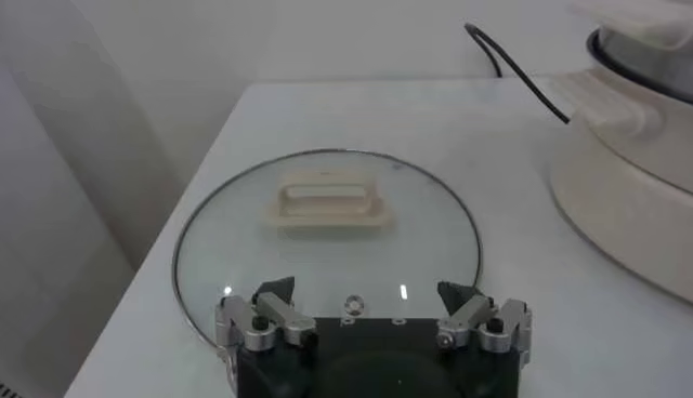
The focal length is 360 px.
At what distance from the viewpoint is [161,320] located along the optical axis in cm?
27.0

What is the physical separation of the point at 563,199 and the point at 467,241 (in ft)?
0.354

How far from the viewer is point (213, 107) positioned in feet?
2.089

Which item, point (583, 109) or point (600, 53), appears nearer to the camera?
point (583, 109)

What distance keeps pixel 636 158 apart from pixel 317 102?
40.8 centimetres

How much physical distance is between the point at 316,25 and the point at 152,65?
0.282 meters

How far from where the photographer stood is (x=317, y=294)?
278 mm

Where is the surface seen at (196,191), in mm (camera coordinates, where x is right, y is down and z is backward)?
(-166, -9, -389)

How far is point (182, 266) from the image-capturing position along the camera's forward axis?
304mm

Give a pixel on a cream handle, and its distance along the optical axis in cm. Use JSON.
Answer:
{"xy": [325, 204], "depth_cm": 30.8}

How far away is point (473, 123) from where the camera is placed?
486 mm

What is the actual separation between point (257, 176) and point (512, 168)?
0.948ft

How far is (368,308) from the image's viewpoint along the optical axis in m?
0.268

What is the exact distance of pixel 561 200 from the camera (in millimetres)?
340

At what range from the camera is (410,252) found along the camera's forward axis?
1.006 feet

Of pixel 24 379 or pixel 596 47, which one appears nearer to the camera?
pixel 596 47

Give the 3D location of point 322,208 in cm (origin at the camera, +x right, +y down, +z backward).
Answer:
(-2.3, 0.7, -30.8)
